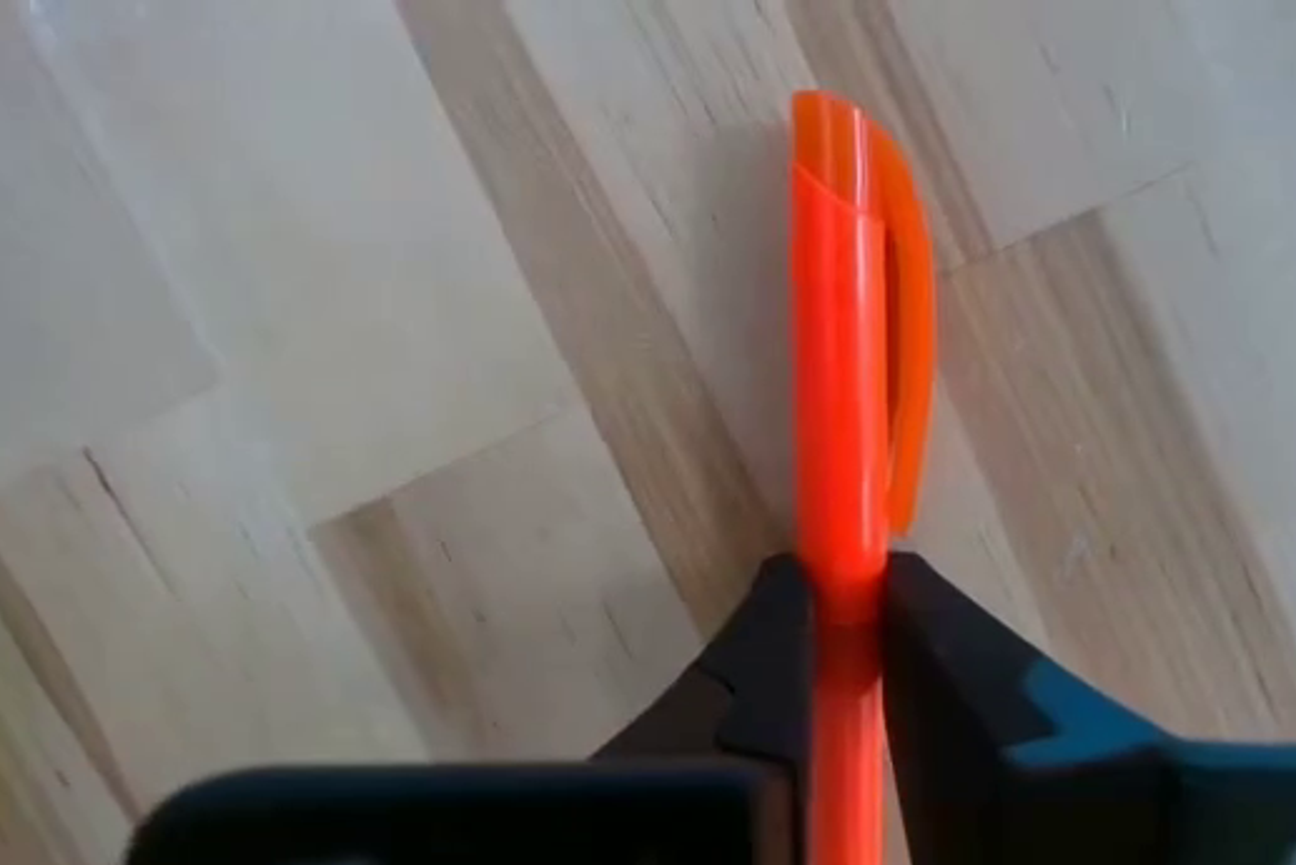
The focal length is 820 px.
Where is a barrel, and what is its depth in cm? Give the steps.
Location: (846, 565)
Edge pixels: (799, 498), (887, 496)
Size in the image = sqrt((887 - 799)^2 + (498 - 496)^2) = 88 px
Real size ≈ 1.0 cm
Depth = focal length * real size / size in the image = 820 * 1.0 / 88 = 9.3 cm
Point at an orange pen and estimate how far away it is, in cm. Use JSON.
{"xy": [846, 327], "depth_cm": 8.9}
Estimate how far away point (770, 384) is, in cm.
9.8
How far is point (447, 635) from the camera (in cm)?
10.5
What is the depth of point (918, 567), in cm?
9.8
